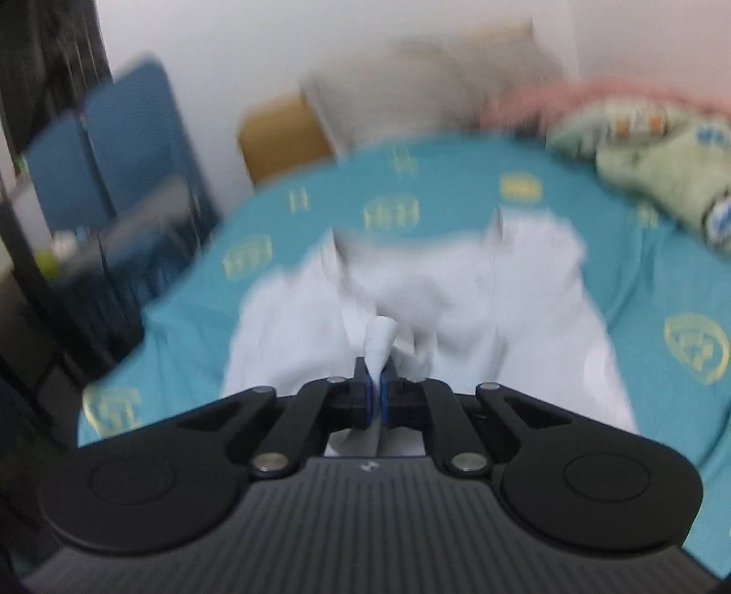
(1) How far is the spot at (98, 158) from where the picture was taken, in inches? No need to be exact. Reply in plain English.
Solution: The spot at (98, 158) appears at a camera distance of 33 in.
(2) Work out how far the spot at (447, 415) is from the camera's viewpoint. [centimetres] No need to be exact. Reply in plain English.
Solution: From the viewpoint of this photo, the spot at (447, 415) is 7 cm away.
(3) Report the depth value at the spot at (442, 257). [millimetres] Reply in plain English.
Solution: The distance between the lens and the spot at (442, 257) is 296 mm.
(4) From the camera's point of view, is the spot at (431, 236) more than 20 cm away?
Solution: Yes.
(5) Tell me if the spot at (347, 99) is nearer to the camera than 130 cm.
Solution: Yes.
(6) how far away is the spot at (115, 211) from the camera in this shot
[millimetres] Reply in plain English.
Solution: The camera is separated from the spot at (115, 211) by 951 mm.
